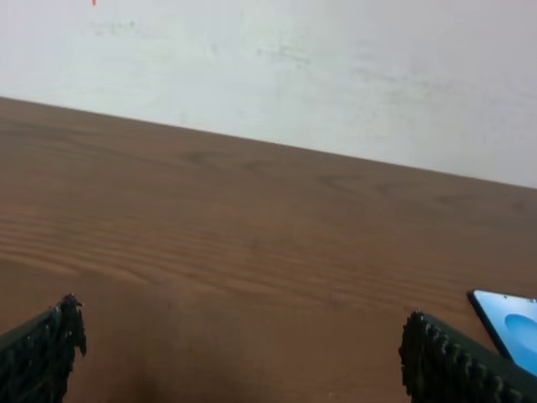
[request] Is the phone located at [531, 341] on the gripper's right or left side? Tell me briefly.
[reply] Going by the photo, right.
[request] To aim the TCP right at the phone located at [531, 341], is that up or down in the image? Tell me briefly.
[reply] Down.
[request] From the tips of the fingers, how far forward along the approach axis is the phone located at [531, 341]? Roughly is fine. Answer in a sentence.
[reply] The phone located at [531, 341] is 0.17 m ahead.
